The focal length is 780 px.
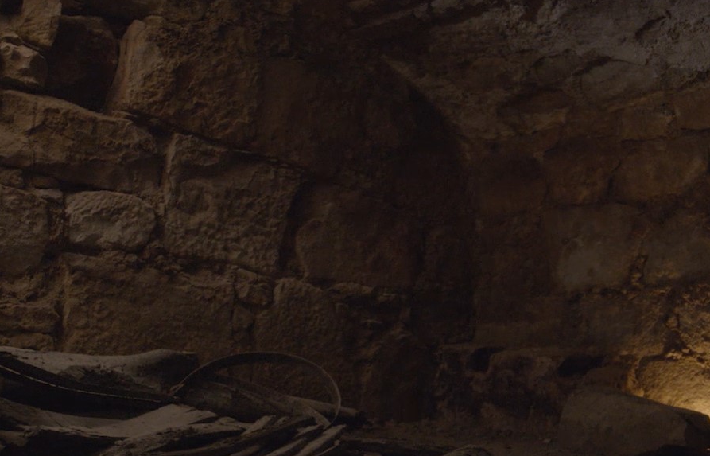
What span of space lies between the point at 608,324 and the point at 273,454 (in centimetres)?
198

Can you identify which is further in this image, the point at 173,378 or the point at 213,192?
the point at 213,192

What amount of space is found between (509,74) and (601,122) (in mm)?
486

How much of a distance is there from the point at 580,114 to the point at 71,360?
2.43m

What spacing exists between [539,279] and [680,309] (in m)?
0.69

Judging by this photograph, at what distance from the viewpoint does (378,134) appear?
3.53 metres

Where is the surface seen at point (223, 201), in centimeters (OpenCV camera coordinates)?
(-50, -10, 297)

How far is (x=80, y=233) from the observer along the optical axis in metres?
2.60

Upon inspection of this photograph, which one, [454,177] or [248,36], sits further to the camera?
[454,177]

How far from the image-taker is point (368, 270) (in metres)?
3.41

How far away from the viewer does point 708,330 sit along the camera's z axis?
3.03m

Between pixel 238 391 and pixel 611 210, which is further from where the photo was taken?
pixel 611 210

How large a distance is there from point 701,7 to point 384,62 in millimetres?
1377

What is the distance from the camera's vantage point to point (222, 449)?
1.85m

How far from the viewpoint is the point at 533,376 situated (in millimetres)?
3295

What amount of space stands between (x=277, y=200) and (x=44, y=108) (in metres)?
0.93

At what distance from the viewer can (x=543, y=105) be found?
358cm

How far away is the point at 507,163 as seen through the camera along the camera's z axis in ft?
12.4

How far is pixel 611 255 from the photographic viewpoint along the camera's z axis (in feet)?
11.1

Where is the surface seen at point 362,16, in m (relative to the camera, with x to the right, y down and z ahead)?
(0.03, -0.89, 3.25)

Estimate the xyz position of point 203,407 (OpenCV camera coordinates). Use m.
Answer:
(-0.42, 0.50, 2.23)

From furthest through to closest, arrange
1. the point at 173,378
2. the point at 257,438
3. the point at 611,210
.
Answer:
1. the point at 611,210
2. the point at 173,378
3. the point at 257,438

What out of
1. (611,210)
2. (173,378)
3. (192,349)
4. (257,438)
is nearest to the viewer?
(257,438)
